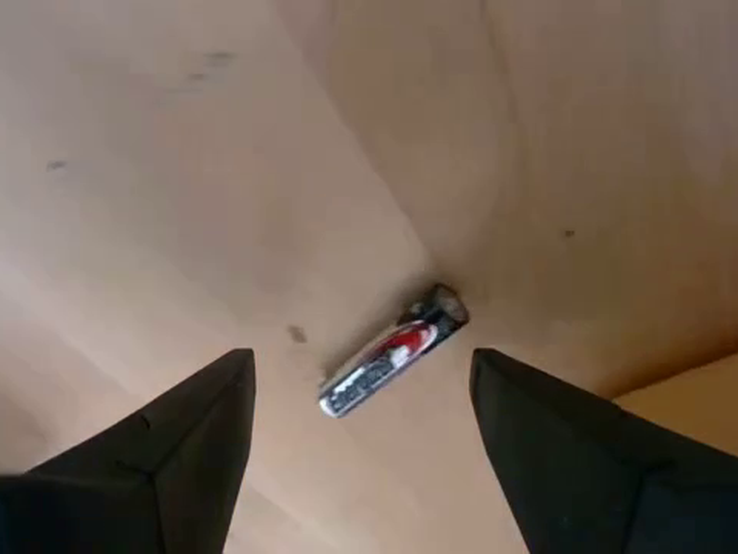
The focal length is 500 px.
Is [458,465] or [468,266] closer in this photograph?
[468,266]

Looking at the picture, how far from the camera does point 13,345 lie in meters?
0.12

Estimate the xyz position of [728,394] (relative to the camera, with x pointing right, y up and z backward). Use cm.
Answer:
(7.2, -2.4, -10.5)

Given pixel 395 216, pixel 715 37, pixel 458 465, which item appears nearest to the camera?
pixel 715 37

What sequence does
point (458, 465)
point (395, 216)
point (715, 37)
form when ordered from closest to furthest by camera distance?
point (715, 37)
point (395, 216)
point (458, 465)

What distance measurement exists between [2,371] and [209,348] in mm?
66

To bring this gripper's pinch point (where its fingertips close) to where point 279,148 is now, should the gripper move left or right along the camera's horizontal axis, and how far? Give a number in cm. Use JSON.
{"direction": "left", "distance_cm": 1.7}

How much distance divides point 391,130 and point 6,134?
7.2cm

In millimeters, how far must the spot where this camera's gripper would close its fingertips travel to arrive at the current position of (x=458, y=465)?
58

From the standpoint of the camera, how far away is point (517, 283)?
0.343 feet

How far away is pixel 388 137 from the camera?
8.6cm

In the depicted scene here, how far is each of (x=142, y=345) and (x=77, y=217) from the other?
1.50 inches

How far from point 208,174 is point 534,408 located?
0.232ft

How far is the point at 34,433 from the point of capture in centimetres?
15.2

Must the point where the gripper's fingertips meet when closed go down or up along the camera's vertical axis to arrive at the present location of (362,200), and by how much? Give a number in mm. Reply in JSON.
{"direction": "up", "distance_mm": 34}

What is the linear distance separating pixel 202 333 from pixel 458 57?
0.08 m

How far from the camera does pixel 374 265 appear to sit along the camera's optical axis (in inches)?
4.06

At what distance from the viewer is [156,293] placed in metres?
0.11

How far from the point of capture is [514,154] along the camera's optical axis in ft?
0.28

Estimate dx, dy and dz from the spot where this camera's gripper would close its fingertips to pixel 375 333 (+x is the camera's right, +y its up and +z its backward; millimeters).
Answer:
(0, 7, -6)

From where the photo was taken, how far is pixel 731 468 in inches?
2.39

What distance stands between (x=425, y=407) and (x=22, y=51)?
0.377 ft

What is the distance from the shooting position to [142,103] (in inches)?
3.28

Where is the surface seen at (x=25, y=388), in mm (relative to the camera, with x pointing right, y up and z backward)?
(-101, -33, -137)

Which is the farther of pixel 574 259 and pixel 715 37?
pixel 574 259

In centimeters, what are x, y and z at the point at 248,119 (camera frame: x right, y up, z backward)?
(-2.1, 2.7, -8.5)
